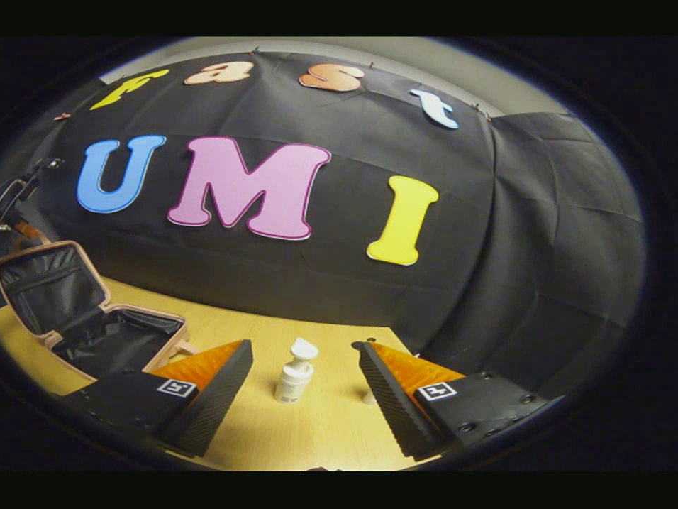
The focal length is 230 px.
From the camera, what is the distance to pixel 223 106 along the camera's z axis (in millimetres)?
411

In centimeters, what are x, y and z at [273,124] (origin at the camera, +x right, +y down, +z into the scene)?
(-15.1, -37.6, 46.0)

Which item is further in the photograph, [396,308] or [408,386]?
[396,308]

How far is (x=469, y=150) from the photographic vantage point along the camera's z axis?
61.8 cm

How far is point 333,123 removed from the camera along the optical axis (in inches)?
19.56

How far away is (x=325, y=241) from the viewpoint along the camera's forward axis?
562 millimetres

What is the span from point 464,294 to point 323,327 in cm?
53.9

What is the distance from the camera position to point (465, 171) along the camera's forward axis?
0.626 m

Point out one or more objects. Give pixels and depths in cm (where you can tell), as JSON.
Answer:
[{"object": "white pump bottle", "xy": [294, 375], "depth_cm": 26.3}, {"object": "light wooden table", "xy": [305, 432]}, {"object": "open suitcase", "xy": [99, 333]}]

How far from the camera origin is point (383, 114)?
0.524m

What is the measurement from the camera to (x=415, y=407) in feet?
0.214

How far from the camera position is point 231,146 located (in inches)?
17.49

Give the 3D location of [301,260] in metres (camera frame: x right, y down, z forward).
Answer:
(-0.094, 0.016, 0.563)

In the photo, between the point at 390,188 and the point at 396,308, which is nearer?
the point at 390,188

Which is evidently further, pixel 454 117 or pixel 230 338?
pixel 454 117

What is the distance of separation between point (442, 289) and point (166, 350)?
78.3 centimetres

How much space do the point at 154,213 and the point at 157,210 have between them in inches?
0.52

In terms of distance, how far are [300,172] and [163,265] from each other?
47.2 cm
